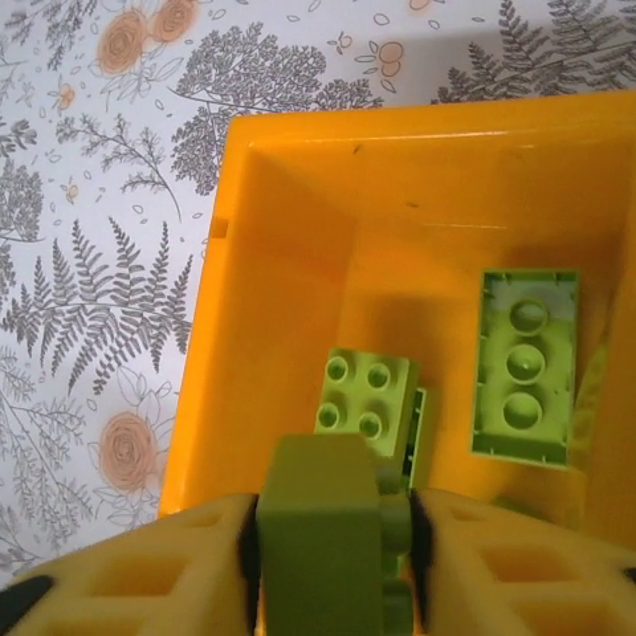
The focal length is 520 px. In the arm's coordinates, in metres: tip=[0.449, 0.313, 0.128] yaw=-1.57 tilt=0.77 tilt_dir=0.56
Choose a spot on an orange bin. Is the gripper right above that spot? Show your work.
Orange bin: at (359, 224)
Spot straight below the gripper: (336, 514)
Offset right in the image ≈ -0.035 m (as if seen from straight overhead; perspective puts the point's pixel right of the landing spot)
Offset up in the image ≈ 0.095 m
Image right, in the arm's axes = (cos(yaw), sin(yaw)) = (cos(-1.57), sin(-1.57)) = (0.001, -1.000)
Image up, in the arm's axes = (-sin(yaw), cos(yaw)) = (1.000, 0.001)
Move = offset right × image right + offset up × image up = -0.035 × (0.001, -1.000) + 0.095 × (1.000, 0.001) = (0.095, 0.035) m
Target = tip + move = (0.449, 0.313) + (0.095, 0.035) = (0.544, 0.348) m
Length of the move = √(0.095² + 0.035²) = 0.101 m
Lined up (within 0.02 m)? 0.101 ≥ 0.02, so no
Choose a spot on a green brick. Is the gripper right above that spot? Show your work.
Green brick: at (528, 327)
Spot straight below the gripper: (336, 514)
Offset right in the image ≈ 0.026 m
Offset up in the image ≈ 0.046 m
Image right, in the arm's axes = (cos(yaw), sin(yaw)) = (cos(-1.57), sin(-1.57)) = (0.001, -1.000)
Image up, in the arm's axes = (-sin(yaw), cos(yaw)) = (1.000, 0.001)
Move = offset right × image right + offset up × image up = 0.026 × (0.001, -1.000) + 0.046 × (1.000, 0.001) = (0.046, -0.026) m
Target = tip + move = (0.449, 0.313) + (0.046, -0.026) = (0.495, 0.287) m
Length of the move = √(0.046² + (-0.026)²) = 0.053 m
Lined up (within 0.02 m)? 0.053 ≥ 0.02, so no
